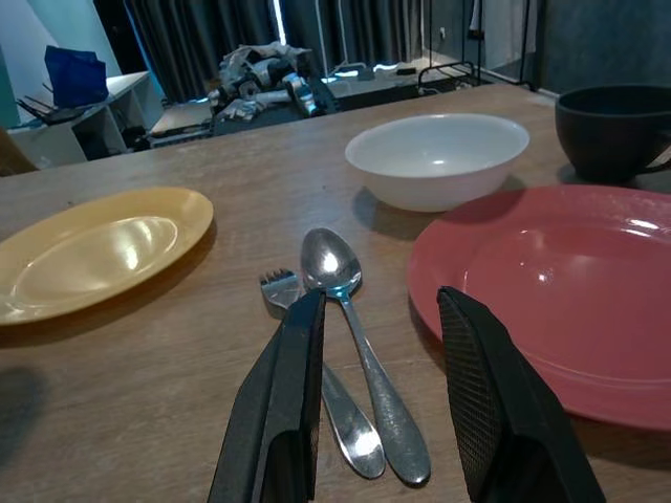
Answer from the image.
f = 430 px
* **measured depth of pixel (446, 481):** 0.158 m
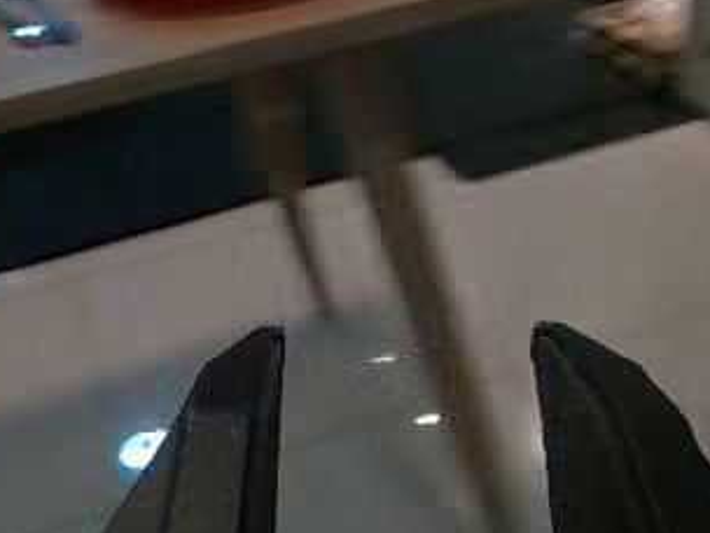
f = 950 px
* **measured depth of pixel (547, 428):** 0.124 m
